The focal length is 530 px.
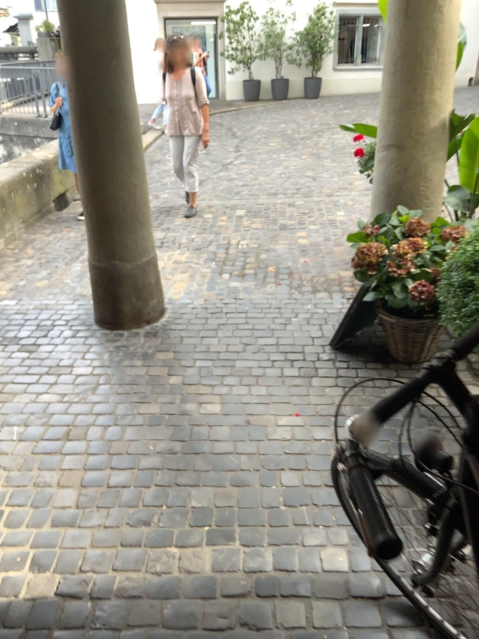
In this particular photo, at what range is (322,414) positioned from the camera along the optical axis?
2.44 m

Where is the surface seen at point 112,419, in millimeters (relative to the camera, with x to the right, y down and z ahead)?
(-579, 490, 2453)

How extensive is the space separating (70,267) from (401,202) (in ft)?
9.16

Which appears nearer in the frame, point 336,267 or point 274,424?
point 274,424

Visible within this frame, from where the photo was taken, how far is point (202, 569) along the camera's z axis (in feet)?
5.57

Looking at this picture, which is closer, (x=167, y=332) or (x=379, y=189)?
(x=379, y=189)

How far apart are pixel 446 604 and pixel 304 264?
9.74ft

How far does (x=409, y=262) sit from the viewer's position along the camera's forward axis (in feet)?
8.09

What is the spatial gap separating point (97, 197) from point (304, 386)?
1552 millimetres

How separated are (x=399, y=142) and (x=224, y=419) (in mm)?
1690

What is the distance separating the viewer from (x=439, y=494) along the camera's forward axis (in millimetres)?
1077

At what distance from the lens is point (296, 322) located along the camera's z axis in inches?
130

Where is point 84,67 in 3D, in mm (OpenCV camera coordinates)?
(-781, -1245, 2719)

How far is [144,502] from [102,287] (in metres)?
1.61

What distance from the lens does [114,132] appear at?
288cm

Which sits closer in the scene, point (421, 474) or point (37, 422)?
point (421, 474)

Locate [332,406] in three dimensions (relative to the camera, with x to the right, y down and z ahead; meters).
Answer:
(0.43, 0.43, 2.45)

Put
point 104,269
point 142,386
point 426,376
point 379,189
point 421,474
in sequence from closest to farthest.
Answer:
point 426,376
point 421,474
point 142,386
point 379,189
point 104,269

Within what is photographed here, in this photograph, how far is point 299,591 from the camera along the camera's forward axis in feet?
5.27

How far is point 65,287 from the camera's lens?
4066mm

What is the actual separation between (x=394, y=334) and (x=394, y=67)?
1349 millimetres

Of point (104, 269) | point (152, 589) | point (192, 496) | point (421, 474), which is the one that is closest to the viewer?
point (421, 474)

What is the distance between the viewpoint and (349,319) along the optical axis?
2.94 m
